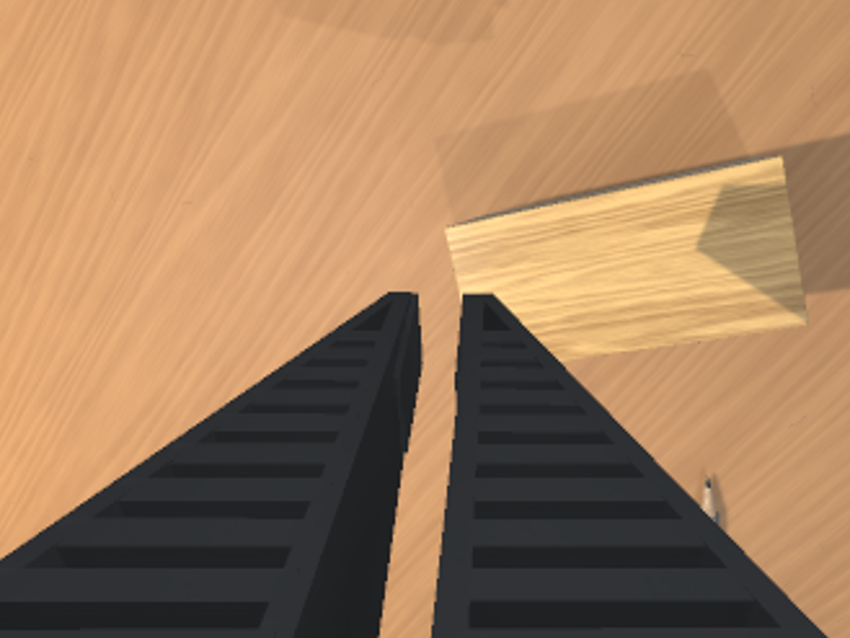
What's the image-vertical offset of the spot at (207, 45) from the gripper's line in the wrist camera?

0.022 meters up.

Give the lateral move that would center the gripper on the block.

0.057 meters to the right or so.

Project the fingertip-to-block vector onto the approach axis: how long is it?

0.068 meters along the approach axis.

How far should I advance the hand so its fingertips are level with the spot at (207, 45)?

0.182 meters more.

what's the side-to-side gap from the fingers to the spot at (207, 45)

It comes to 0.117 meters to the left.

